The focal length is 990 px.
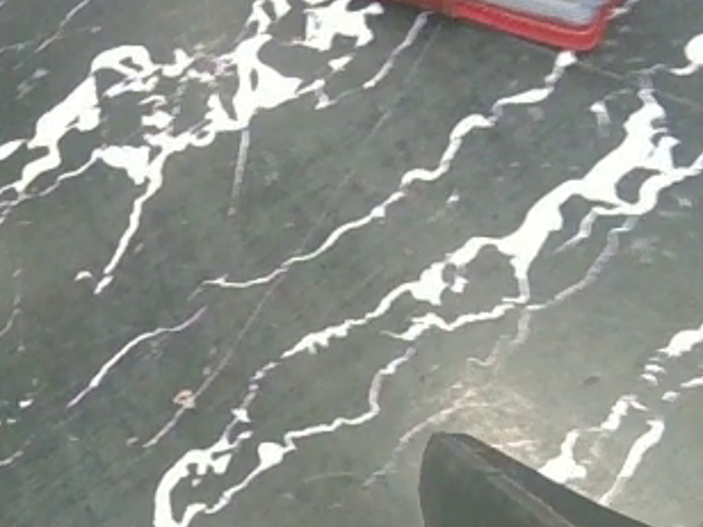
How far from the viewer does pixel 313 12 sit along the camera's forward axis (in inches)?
13.56

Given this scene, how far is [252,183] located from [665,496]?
0.152 meters

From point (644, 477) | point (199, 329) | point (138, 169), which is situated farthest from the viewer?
point (138, 169)

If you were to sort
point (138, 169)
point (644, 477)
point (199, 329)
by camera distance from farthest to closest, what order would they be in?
1. point (138, 169)
2. point (199, 329)
3. point (644, 477)

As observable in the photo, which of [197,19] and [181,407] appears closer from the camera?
[181,407]

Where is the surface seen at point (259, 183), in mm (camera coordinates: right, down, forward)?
(-31, -26, 326)

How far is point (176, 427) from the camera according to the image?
30.2cm

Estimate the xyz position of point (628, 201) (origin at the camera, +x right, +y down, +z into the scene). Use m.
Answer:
(0.078, -0.017, 0.311)

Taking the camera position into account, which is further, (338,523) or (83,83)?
(83,83)

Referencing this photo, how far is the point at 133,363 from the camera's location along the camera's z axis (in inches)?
12.23

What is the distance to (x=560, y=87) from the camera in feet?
1.067

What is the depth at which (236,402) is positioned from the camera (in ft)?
0.994

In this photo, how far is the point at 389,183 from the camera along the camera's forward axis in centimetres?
32.1

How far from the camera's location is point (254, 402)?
0.302 metres

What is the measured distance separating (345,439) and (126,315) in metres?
0.082

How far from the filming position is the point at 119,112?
0.341 metres

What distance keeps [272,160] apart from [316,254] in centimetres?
3.6

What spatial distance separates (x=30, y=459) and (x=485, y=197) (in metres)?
0.164

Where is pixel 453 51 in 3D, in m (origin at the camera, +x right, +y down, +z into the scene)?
(0.030, -0.067, 0.334)

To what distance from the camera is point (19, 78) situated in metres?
0.351

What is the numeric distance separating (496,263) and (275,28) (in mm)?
111

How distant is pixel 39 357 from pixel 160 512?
6.7cm

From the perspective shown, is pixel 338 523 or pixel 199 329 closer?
pixel 338 523
